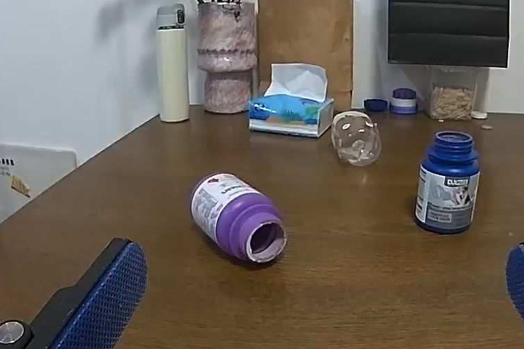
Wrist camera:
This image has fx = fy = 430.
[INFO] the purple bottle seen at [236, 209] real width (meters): 0.062
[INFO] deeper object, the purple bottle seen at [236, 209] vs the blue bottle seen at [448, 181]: blue bottle
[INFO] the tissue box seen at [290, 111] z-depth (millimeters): 743
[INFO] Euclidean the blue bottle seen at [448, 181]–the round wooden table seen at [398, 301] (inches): 5.5
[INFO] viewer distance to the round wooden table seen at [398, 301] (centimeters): 31.7
